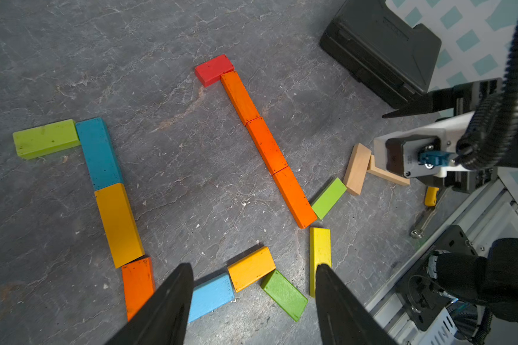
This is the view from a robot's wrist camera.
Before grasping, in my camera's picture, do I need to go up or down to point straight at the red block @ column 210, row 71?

That's a move up.

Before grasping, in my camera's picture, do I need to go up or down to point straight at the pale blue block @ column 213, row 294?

That's a move down.

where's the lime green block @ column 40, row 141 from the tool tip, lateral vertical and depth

It's 0.256 metres left, 0.005 metres up and 0.161 metres forward.

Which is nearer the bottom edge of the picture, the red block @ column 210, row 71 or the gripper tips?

The gripper tips are nearer the bottom of the picture than the red block @ column 210, row 71.

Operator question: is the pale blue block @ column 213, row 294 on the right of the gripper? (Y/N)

N

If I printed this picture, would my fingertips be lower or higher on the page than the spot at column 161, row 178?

In the picture, the fingertips appear lower than the spot at column 161, row 178.

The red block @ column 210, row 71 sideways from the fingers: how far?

It comes to 0.069 metres left.

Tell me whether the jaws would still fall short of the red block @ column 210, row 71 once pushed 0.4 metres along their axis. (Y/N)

N

